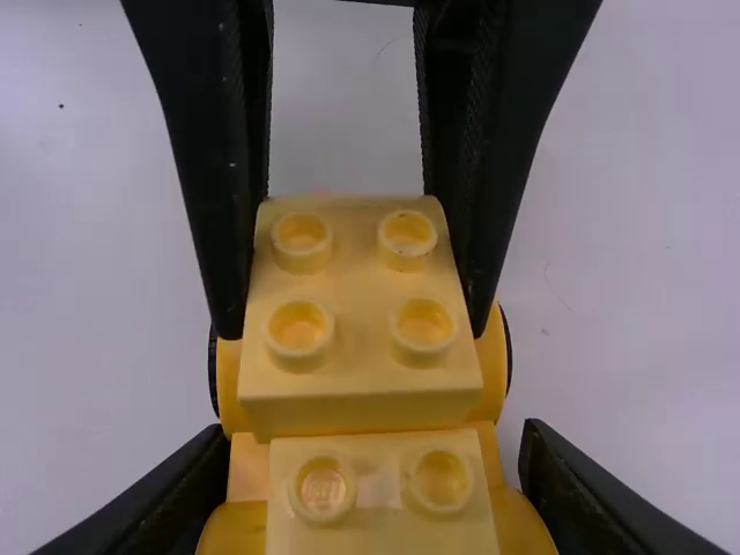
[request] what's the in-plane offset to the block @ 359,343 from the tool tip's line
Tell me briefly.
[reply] Roughly 0.2 cm to the left and 3.5 cm up.
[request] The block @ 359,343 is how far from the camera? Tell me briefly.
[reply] Estimated at 6.7 cm.
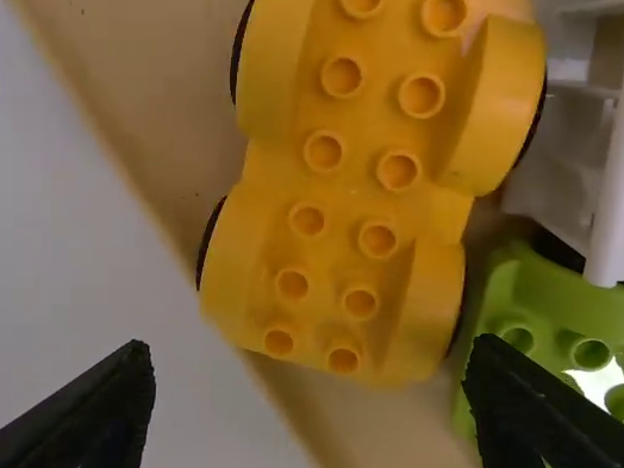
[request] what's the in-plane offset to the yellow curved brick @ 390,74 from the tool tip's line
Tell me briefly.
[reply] Roughly 1.5 cm to the right and 5.4 cm up.
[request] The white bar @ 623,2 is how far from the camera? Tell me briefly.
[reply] Estimated at 7.8 cm.
